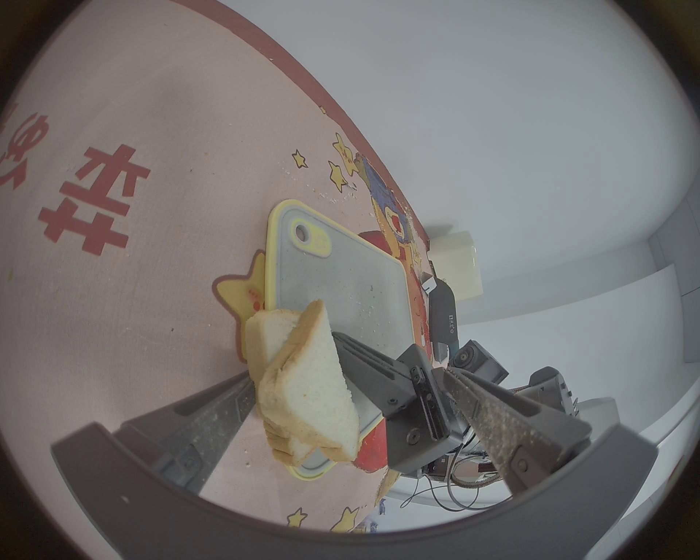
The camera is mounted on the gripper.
Q1. What's the depth to the black knife seen at (442, 317)?
A1. about 41.8 centimeters

Q2. Distance from camera: which is greater, the cream toaster seen at (455, 267) or pixel (353, 112)?
A2. the cream toaster seen at (455, 267)

Q3. Can you tell how far pixel (380, 180) is from the camera?
A3. about 35.5 centimeters

Q4. What distance separates pixel (391, 265) from the camera?
A4. about 28.4 centimeters

Q5. Pixel (508, 352) — depth?
A5. about 102.0 centimeters

